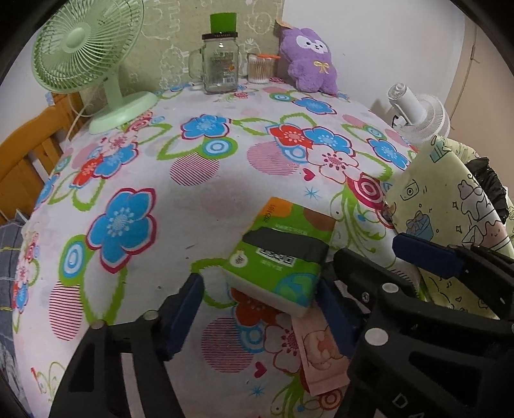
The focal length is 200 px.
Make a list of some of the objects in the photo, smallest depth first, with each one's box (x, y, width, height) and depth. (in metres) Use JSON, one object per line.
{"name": "pink packet", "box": [292, 303, 58, 93], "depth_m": 0.091}
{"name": "green tissue pack", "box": [223, 197, 113, 120], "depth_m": 0.110}
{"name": "cotton swab container", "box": [248, 54, 32, 30], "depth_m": 0.357}

